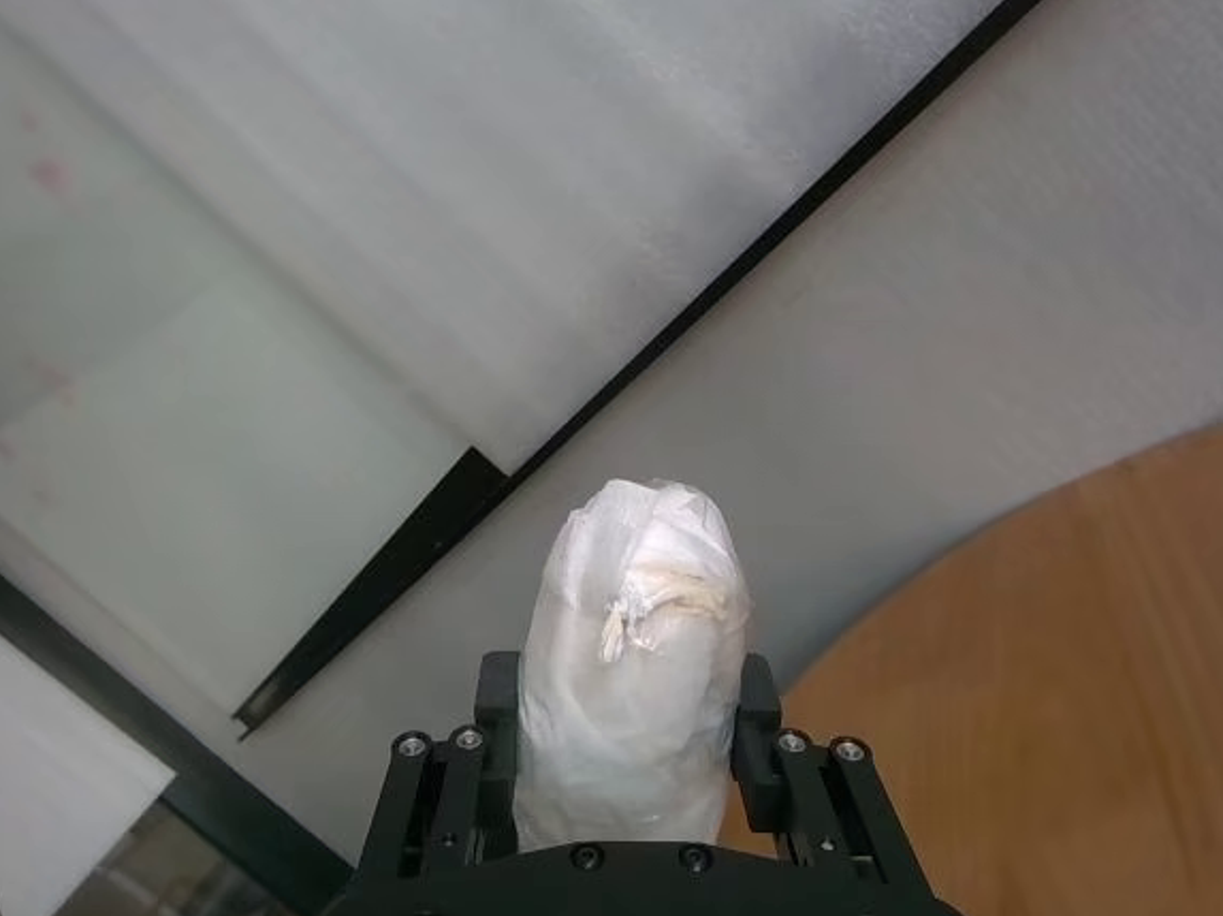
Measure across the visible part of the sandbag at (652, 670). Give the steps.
Actual size ~ 3.9 cm
Opposite edges: (522, 661), (739, 676)
Size in pixels = sqrt((739 - 522)**2 + (676 - 661)**2) = 218 px
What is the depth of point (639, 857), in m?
0.11
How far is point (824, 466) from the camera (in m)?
0.61
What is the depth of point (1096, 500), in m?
0.49
